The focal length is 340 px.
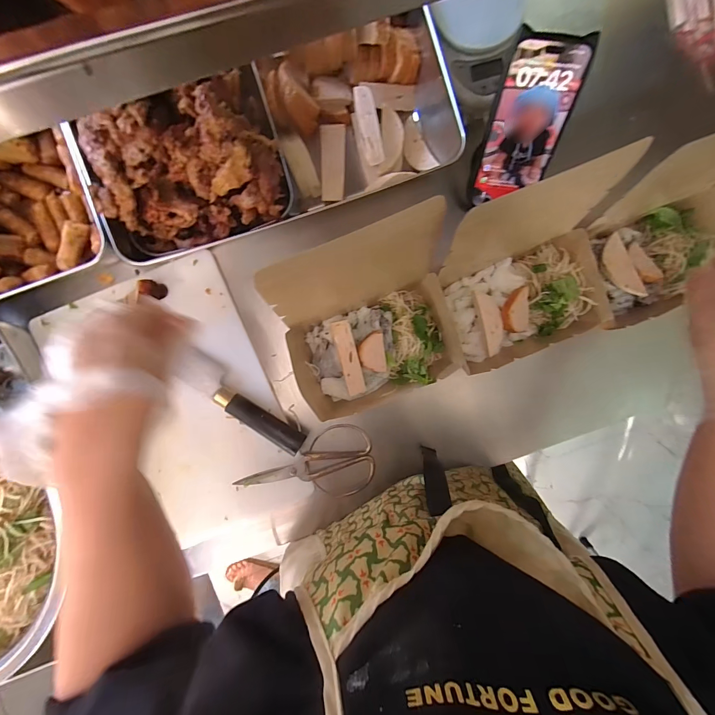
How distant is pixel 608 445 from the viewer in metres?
1.292

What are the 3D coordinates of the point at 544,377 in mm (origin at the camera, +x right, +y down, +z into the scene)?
(332, 36, 608)

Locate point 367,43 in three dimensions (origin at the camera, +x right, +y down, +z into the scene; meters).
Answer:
(0.012, -0.366, 0.398)

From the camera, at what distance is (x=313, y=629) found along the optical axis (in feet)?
0.669

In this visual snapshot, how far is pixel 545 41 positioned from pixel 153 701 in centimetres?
58.9

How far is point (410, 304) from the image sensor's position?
0.440 m

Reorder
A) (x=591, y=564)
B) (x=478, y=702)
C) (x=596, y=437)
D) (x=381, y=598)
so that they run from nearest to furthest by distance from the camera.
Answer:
(x=478, y=702), (x=381, y=598), (x=591, y=564), (x=596, y=437)

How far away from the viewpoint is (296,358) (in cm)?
40.8

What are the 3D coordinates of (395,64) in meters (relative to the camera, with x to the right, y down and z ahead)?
(0.046, -0.351, 0.408)

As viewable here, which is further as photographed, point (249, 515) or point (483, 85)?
point (249, 515)

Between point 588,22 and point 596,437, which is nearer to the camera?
point 588,22

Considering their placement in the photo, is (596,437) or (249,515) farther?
(596,437)

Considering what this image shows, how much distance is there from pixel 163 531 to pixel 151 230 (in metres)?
0.327

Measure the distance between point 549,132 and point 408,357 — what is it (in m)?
0.299

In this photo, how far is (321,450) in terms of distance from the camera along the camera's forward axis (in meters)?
0.474

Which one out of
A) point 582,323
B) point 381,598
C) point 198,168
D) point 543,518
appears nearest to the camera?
point 381,598

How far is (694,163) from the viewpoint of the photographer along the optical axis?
1.321 feet

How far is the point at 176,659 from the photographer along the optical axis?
21.3 cm

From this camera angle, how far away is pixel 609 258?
43.5 centimetres

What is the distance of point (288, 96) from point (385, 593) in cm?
48.5

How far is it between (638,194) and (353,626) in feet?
1.767

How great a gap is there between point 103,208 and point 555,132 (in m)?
0.501

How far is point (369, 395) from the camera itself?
1.497 ft
